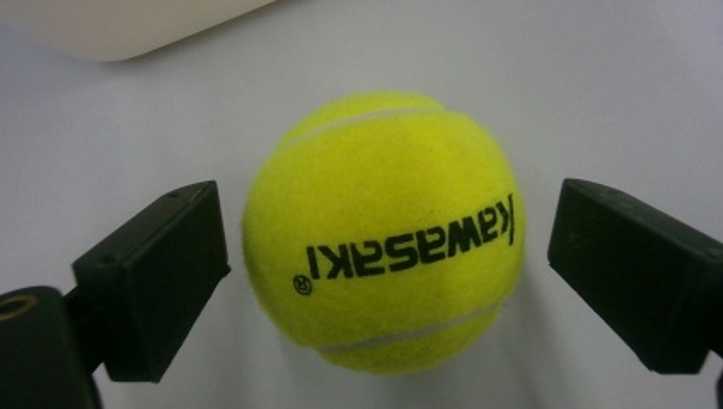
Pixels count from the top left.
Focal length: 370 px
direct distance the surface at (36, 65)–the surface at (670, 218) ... 8.7 inches.
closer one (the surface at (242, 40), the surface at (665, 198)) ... The surface at (665, 198).
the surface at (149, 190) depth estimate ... 5.5 inches.
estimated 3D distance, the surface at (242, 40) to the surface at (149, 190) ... 2.7 inches.
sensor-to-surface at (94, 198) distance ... 5.5 inches.
